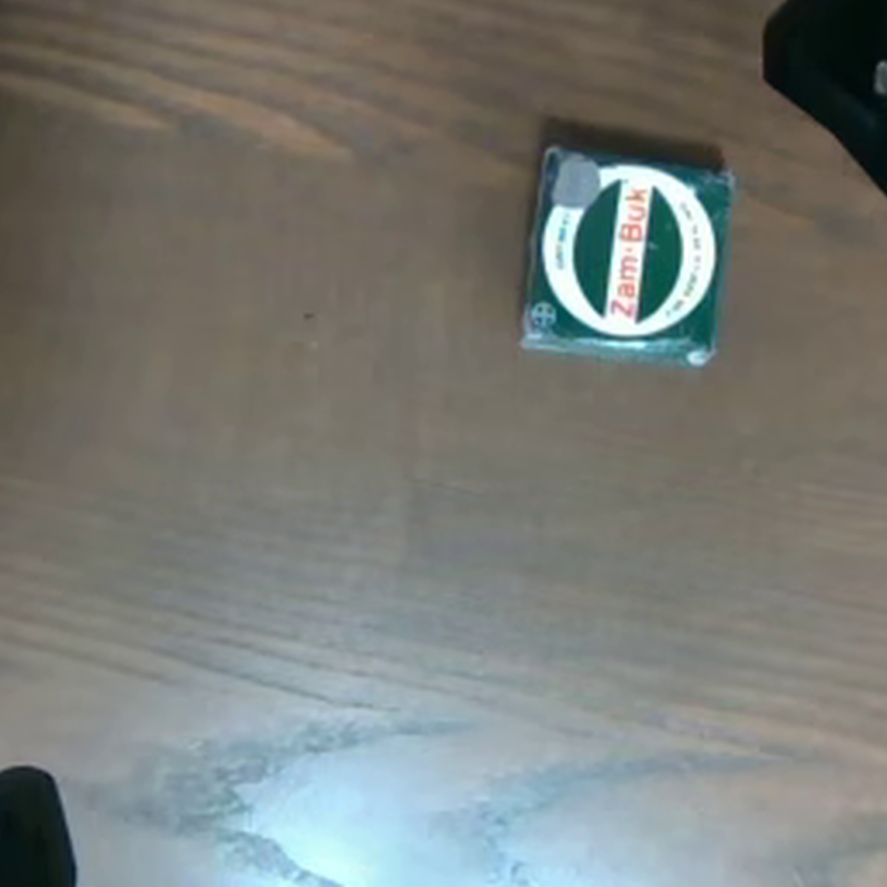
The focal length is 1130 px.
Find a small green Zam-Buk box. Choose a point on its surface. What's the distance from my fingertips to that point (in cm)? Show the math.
Where the fingertips would meet: pixel (592, 838), depth: about 9.5 cm
Small green Zam-Buk box: pixel (636, 215), depth: about 36.3 cm
Ahead = object depth - fingertip depth = 36.3 - 9.5 = 26.8 cm
Right of the fingertips: about 1.2 cm
Down from the fingertips: about -10.7 cm
Total distance = sqrt(ahead^2 + right^2 + down^2) = sqrt(26.8^2 + 1.2^2 + (-10.7)^2) = 28.9 cm
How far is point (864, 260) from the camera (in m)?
0.394
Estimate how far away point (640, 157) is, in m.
0.389
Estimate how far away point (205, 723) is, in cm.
36.3
